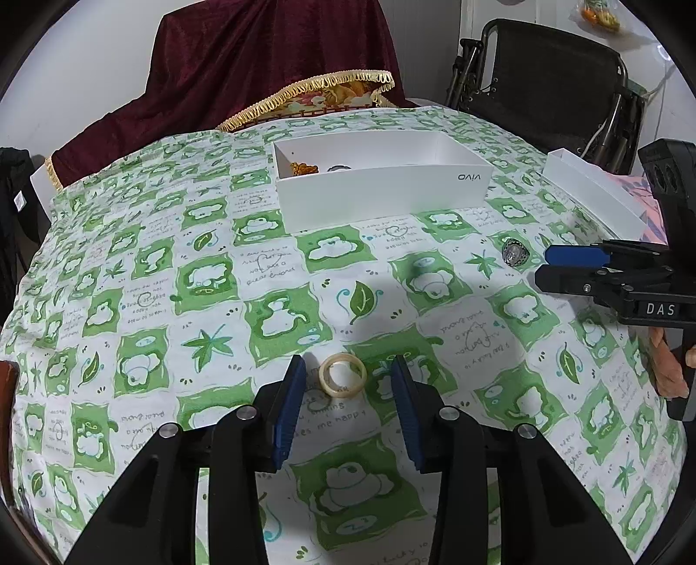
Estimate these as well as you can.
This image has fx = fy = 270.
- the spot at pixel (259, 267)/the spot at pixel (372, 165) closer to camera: the spot at pixel (259, 267)
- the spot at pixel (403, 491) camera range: 8.7cm
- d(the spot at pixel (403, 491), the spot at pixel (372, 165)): 28.2cm
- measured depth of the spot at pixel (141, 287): 15.5cm
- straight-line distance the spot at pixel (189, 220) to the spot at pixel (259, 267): 10.7cm
